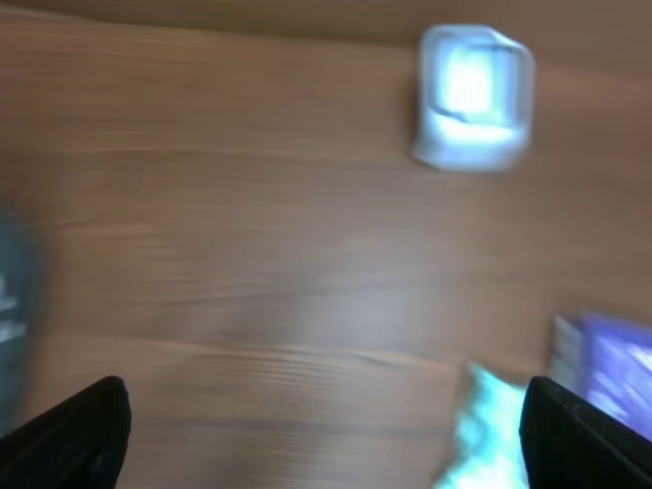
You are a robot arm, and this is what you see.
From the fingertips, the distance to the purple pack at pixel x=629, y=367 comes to 42.4 cm.
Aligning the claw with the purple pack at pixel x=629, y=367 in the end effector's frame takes 28.5 cm to the right and 20.4 cm down.
